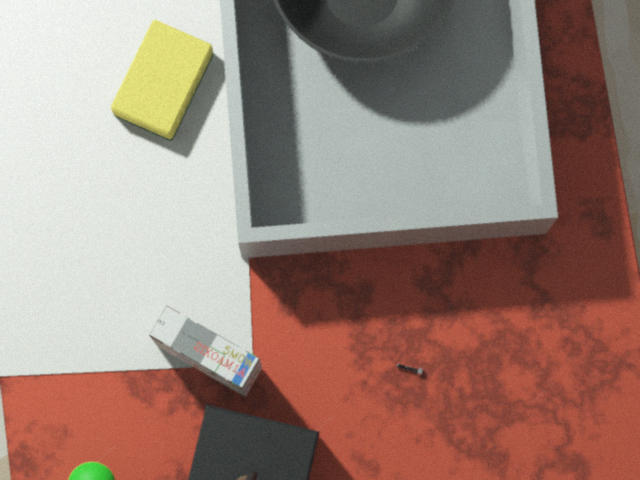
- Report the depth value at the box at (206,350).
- 1.40 meters
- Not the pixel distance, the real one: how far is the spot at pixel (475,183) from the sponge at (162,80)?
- 0.28 meters
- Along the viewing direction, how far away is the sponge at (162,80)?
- 1.49 meters
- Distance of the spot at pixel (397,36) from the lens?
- 1.51 meters
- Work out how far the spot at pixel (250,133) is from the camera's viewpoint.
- 1.51 meters
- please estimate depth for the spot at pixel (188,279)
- 1.49 meters
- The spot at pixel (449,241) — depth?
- 1.50 meters
